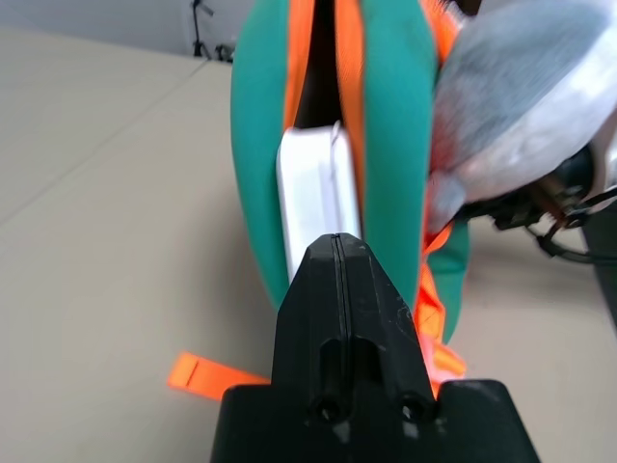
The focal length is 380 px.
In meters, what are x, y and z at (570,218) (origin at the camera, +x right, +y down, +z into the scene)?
(0.140, -0.008, 0.203)

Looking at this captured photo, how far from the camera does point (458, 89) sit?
149mm

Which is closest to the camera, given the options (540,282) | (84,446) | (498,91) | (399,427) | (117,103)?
(399,427)

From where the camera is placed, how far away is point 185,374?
0.27m

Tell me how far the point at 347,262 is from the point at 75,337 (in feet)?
0.88

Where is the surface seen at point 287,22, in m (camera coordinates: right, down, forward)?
(-0.008, -0.085, 0.153)

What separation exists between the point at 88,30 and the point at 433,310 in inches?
73.53

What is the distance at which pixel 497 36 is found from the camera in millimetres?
144

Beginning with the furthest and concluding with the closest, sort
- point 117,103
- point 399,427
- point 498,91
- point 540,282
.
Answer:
point 117,103 → point 540,282 → point 498,91 → point 399,427

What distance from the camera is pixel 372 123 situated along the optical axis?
0.460ft

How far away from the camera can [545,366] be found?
0.31 meters

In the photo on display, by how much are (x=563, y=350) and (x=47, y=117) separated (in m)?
0.65

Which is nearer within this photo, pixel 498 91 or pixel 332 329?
pixel 332 329

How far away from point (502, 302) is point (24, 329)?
1.311ft

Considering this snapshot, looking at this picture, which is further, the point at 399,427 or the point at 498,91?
the point at 498,91

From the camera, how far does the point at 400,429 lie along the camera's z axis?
0.186 ft

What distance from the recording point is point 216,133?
522mm

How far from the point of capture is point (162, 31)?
2.01 meters

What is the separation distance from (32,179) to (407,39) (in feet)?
1.40

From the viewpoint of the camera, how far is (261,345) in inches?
11.67

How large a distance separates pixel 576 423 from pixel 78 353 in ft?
1.20

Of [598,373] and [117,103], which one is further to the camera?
[117,103]

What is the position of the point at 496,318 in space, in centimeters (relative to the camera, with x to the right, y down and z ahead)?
(16.8, 7.6, 34.0)
